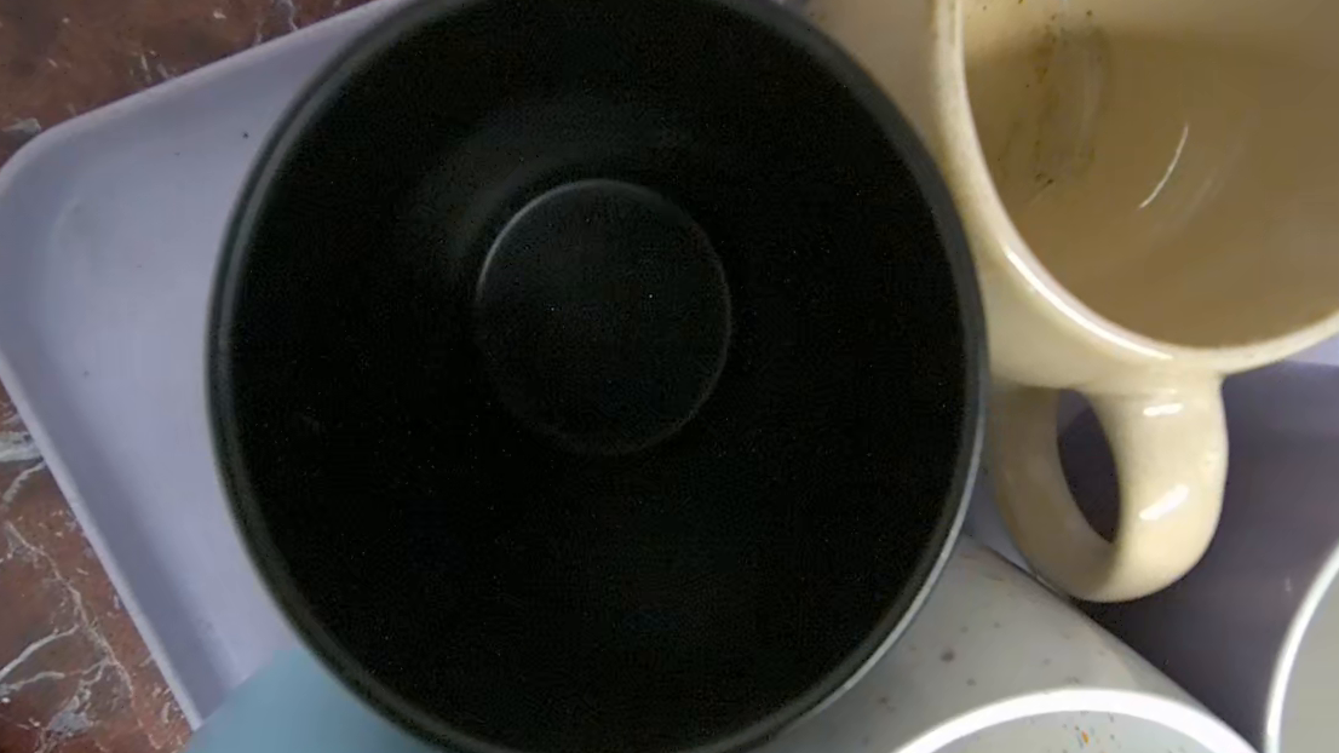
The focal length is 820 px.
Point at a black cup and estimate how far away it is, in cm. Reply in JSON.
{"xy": [602, 338], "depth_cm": 17.0}
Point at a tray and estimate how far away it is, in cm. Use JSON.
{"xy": [102, 217], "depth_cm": 17.4}
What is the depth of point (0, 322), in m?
0.169
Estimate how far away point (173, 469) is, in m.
0.188
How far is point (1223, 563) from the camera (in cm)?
14.1
